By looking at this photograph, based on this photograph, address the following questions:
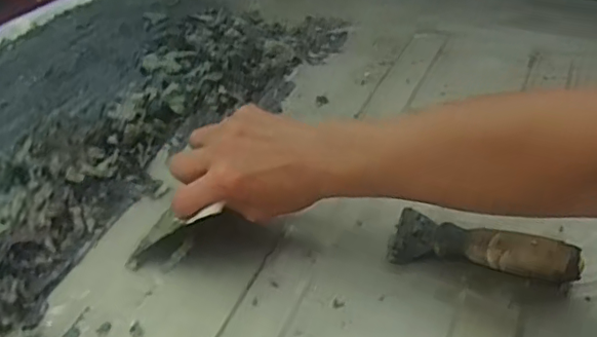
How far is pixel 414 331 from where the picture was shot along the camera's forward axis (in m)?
0.409

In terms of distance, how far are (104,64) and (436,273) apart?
0.536 meters

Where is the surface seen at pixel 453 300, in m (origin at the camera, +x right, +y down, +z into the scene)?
(0.116, 0.098, 0.427)

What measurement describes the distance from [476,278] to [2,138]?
524 mm

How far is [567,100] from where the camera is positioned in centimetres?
34.9

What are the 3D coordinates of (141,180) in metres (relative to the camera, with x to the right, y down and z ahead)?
(-0.153, 0.011, 0.569)

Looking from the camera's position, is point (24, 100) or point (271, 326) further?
point (24, 100)

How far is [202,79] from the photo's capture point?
661 millimetres

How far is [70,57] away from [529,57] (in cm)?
61.3

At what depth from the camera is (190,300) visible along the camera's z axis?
457 mm

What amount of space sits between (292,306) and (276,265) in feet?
0.138

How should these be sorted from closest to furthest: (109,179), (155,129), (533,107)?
1. (533,107)
2. (109,179)
3. (155,129)

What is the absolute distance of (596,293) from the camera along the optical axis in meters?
0.425

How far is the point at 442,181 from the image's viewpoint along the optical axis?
40.2 centimetres

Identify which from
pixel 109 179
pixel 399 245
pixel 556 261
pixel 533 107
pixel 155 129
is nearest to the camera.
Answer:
pixel 533 107

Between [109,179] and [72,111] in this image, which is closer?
[109,179]

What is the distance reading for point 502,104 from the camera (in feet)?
1.232

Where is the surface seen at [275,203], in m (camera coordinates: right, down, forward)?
(-0.018, 0.027, 0.447)

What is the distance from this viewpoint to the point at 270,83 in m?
0.678

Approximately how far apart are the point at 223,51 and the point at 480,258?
403 millimetres

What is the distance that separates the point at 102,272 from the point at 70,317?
0.152ft

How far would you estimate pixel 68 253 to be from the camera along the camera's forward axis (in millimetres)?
504

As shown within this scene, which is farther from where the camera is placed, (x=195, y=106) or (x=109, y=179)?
(x=195, y=106)
